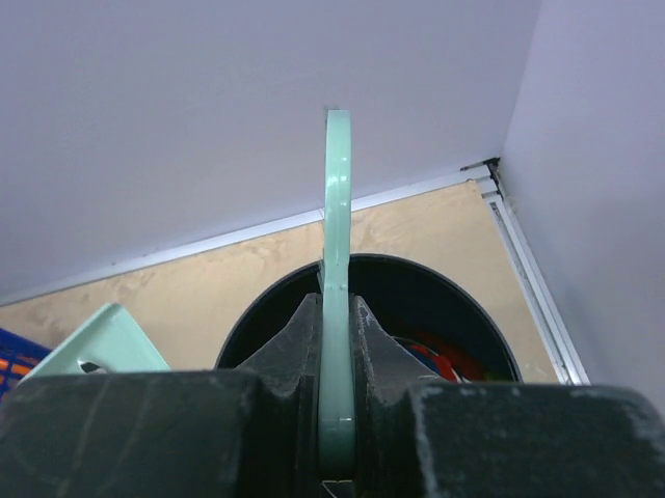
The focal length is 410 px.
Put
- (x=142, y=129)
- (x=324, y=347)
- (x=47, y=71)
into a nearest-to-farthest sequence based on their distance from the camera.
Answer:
(x=324, y=347)
(x=47, y=71)
(x=142, y=129)

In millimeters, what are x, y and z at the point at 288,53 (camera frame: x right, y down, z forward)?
(-56, -214, 430)

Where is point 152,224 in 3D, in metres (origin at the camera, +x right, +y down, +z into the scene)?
(-0.293, -0.048, 0.633)

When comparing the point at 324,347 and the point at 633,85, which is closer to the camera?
the point at 324,347

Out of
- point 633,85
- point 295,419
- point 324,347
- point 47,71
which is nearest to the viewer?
point 295,419

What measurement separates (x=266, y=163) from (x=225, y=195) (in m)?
0.088

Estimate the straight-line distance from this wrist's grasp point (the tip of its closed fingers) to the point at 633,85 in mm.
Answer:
342

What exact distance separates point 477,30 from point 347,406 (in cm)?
47.5

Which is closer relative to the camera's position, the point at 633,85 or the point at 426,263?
the point at 633,85

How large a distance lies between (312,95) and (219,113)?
0.365 feet

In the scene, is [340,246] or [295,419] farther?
[340,246]

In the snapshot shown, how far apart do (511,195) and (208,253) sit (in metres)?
0.492

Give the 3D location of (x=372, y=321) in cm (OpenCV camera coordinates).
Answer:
(0.9, 1.9, 12.0)

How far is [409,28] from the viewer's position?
431 millimetres

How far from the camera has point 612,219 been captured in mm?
403

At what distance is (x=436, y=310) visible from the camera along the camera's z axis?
350mm

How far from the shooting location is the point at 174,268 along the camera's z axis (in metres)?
0.665

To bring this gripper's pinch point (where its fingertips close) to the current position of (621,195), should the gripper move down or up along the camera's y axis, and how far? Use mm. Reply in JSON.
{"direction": "up", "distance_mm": 74}

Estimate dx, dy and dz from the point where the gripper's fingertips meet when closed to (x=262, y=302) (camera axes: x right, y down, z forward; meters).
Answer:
(-0.061, 0.020, 0.177)

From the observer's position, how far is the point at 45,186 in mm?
527

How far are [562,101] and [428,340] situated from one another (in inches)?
11.74

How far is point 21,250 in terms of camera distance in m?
0.631

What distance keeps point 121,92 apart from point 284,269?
0.313 m

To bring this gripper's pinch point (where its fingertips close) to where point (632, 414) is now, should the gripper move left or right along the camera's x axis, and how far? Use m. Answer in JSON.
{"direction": "right", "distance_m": 0.025}

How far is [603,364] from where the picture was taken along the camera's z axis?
48.6 centimetres

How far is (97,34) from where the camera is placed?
0.379 meters

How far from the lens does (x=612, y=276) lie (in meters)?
0.426
